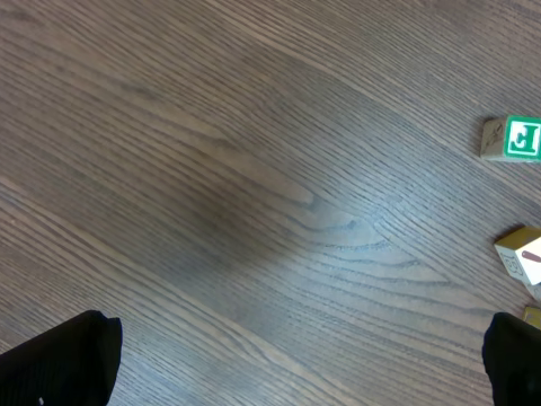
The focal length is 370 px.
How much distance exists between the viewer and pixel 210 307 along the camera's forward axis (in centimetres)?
30.1

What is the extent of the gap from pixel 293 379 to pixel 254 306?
0.071 metres

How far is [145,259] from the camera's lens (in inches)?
11.83

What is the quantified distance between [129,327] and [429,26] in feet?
1.128

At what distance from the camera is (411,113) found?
0.288 m

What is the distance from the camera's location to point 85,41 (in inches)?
11.52

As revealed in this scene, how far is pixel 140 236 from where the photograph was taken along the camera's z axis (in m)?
0.300

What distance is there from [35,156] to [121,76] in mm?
93

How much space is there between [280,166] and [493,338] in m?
0.223

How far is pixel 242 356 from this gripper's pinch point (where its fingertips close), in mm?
229

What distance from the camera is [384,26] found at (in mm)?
285

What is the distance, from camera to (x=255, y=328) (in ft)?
0.988

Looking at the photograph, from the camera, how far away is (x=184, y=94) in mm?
292

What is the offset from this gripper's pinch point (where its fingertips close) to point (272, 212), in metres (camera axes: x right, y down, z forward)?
(-0.002, -0.026, 0.200)

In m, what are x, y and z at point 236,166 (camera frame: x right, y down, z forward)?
(-0.027, -0.029, 0.294)

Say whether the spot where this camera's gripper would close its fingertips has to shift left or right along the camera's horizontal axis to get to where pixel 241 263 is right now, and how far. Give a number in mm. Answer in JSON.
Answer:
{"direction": "left", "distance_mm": 27}

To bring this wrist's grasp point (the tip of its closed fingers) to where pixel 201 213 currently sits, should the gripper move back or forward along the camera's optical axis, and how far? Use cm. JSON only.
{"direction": "forward", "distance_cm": 20.2}

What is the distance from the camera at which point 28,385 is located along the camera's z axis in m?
0.074

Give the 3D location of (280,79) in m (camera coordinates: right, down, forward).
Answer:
(0.008, -0.097, 0.290)

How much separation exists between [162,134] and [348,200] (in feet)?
0.515

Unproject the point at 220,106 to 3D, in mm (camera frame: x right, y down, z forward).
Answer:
(-39, -76, 292)

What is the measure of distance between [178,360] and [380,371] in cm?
16.8
